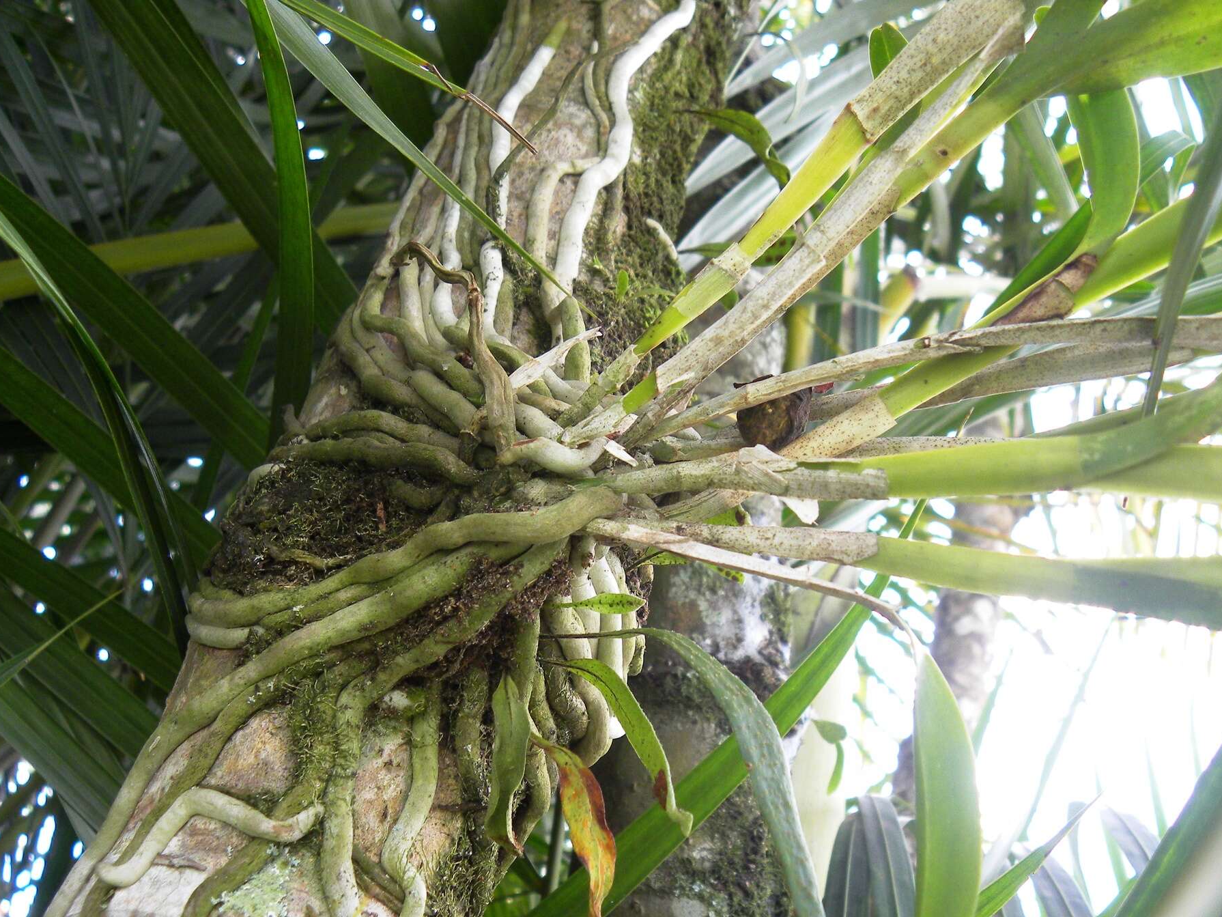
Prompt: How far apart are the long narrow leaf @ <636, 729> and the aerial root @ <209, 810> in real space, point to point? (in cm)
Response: 14.1 cm

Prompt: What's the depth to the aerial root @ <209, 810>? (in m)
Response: 0.341 m

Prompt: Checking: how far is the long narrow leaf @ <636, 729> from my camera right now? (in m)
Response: 0.379 m

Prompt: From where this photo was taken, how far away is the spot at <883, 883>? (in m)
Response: 0.535 m

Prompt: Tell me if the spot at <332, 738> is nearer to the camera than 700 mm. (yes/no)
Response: Yes

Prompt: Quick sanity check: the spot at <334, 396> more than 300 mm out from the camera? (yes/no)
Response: Yes

